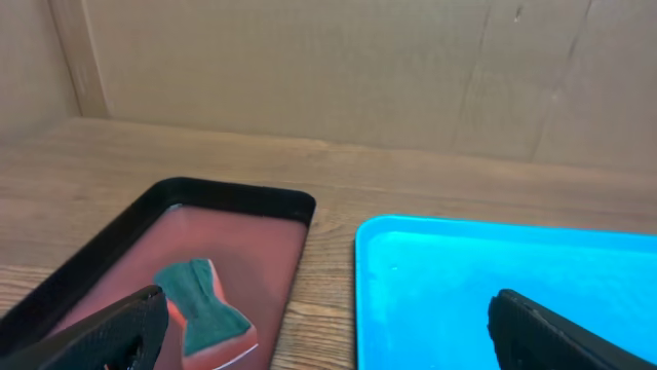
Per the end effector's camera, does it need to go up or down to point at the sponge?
Down
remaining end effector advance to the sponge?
Approx. 92 mm
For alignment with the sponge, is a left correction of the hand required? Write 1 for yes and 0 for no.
1
